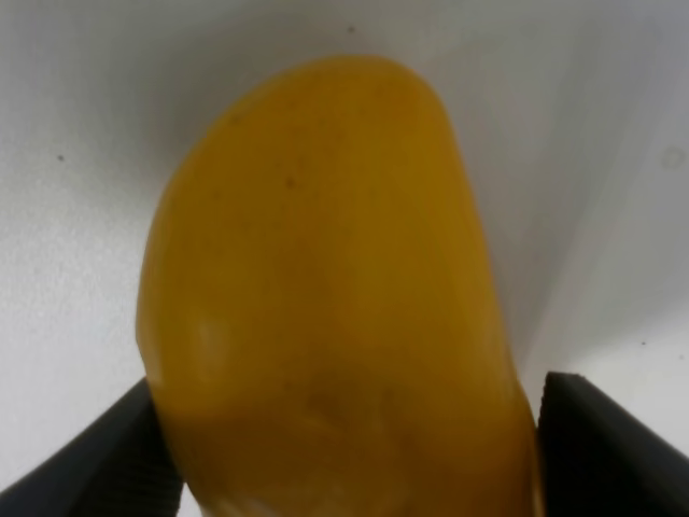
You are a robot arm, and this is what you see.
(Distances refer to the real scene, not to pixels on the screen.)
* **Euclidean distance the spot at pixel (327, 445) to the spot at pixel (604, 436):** 41 mm
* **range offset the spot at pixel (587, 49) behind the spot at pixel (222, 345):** 23 mm
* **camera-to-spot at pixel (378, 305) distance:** 86 mm
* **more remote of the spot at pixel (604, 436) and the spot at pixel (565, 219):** the spot at pixel (565, 219)
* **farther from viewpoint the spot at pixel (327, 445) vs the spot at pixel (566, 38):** the spot at pixel (566, 38)
